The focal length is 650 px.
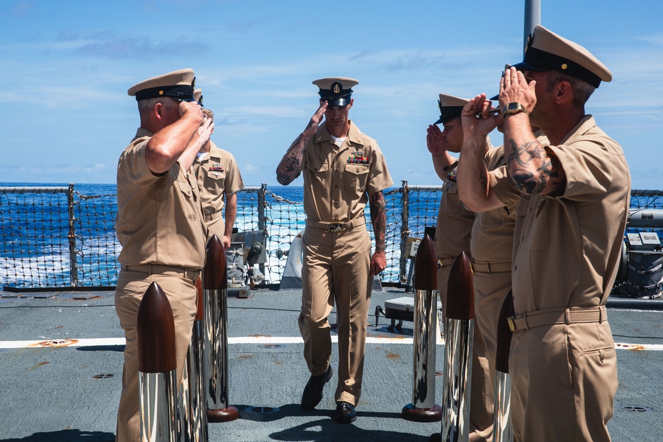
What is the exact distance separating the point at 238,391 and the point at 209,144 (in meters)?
3.06

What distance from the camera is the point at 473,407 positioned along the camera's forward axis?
153 inches

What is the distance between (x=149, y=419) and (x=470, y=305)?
1.75 metres

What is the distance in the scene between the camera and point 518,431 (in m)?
2.63

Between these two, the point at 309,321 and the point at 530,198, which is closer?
the point at 530,198

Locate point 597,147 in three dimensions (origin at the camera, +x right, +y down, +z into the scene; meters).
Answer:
(0.99, -0.27, 2.42)

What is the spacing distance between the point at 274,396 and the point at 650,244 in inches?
220

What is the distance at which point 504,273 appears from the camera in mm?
3664

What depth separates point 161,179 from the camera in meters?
3.24

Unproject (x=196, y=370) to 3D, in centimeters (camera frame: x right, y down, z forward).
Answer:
(-81, 90, 388)

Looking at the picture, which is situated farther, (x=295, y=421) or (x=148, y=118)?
(x=295, y=421)

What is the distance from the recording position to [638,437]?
13.7 ft

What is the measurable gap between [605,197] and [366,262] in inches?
108

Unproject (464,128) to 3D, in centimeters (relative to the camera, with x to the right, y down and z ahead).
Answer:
(59, -41, 288)

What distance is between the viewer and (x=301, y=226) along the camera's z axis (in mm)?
26047

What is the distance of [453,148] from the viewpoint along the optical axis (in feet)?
14.9

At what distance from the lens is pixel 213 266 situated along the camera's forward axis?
427cm

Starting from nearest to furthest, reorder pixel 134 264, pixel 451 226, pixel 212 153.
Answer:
pixel 134 264 → pixel 451 226 → pixel 212 153

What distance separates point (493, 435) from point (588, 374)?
1.76 ft

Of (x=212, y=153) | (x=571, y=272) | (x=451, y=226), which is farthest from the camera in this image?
(x=212, y=153)

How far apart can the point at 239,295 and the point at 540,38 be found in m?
6.37

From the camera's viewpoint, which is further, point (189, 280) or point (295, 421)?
point (295, 421)

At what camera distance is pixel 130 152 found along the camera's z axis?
315 centimetres
